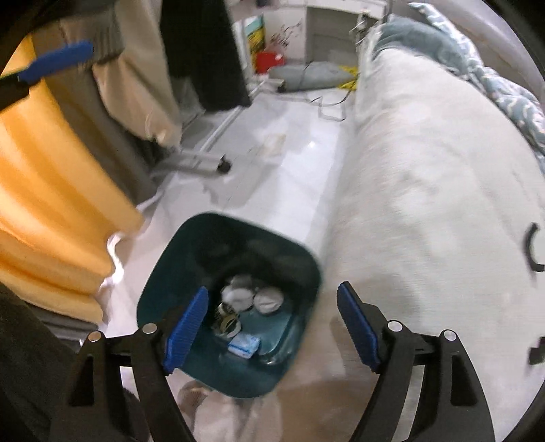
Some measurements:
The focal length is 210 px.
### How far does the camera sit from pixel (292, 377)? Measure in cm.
16.3 cm.

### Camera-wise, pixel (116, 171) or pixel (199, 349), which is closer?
Pixel (199, 349).

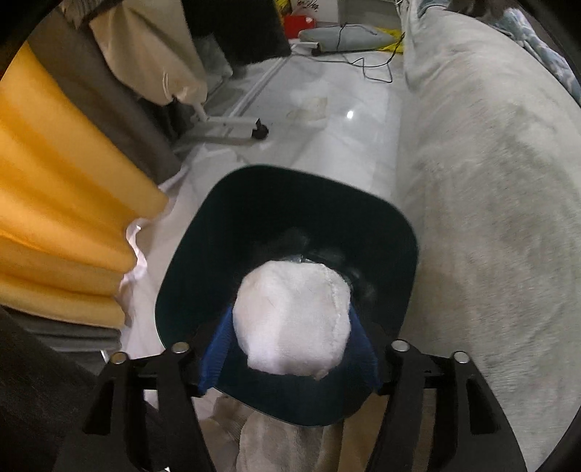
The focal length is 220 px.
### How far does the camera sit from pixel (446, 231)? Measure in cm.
12.7 cm.

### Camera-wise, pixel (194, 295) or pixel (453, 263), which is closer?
Pixel (453, 263).

